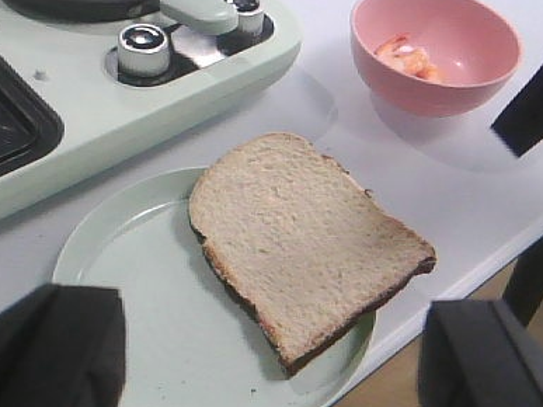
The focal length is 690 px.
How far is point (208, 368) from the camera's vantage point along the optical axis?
1.259 feet

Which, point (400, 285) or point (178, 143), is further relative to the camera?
point (178, 143)

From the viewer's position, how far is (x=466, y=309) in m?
0.106

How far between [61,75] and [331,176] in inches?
7.39

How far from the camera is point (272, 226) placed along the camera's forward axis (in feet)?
1.419

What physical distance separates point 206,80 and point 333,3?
0.792 feet

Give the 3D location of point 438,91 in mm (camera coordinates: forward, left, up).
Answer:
(492, -120, 80)

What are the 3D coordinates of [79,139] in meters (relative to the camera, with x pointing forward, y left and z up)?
(0.414, 0.115, 0.038)

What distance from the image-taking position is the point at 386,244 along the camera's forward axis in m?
0.412

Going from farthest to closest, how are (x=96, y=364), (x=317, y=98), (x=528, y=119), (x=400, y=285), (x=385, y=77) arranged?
(x=317, y=98) > (x=385, y=77) > (x=400, y=285) > (x=528, y=119) > (x=96, y=364)

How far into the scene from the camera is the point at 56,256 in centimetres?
42.6

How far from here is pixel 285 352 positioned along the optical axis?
0.376 metres

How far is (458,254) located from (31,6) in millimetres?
341

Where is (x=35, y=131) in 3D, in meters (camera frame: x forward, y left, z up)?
(0.410, 0.139, 0.043)

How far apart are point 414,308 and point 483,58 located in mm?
239

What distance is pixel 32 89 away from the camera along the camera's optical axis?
1.432 feet

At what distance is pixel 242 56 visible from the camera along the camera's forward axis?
1.580 feet

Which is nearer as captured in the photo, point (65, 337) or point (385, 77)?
point (65, 337)

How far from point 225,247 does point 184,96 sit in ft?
0.346

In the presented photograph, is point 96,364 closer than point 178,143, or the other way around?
point 96,364

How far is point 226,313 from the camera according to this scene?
411 millimetres

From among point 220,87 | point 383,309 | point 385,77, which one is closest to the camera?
point 383,309

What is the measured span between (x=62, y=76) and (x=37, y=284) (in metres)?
0.135
